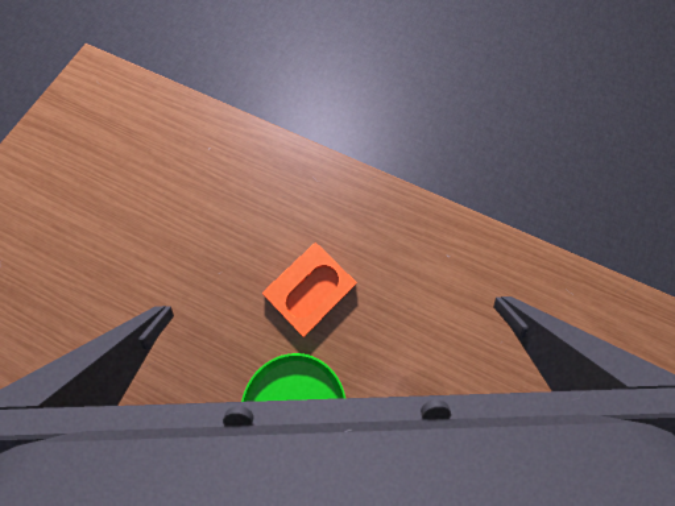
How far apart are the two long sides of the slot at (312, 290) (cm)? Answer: 3.7
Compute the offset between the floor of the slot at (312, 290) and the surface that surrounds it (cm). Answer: 1.2
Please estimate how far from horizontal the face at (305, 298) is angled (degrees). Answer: 0
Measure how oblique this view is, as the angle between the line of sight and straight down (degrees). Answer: 13
